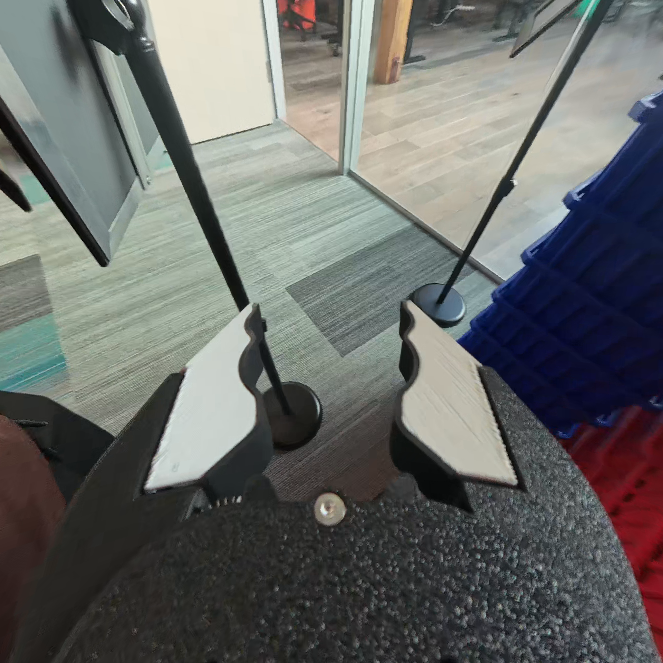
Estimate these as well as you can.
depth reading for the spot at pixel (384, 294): 1.34 meters
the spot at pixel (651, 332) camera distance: 0.35 meters
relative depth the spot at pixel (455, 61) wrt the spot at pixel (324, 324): 1.91 meters
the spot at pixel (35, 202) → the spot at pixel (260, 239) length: 1.40 meters
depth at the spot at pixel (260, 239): 1.53 meters
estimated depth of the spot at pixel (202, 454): 0.06 meters
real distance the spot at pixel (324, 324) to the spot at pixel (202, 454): 1.18 meters
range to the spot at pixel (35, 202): 1.65 meters
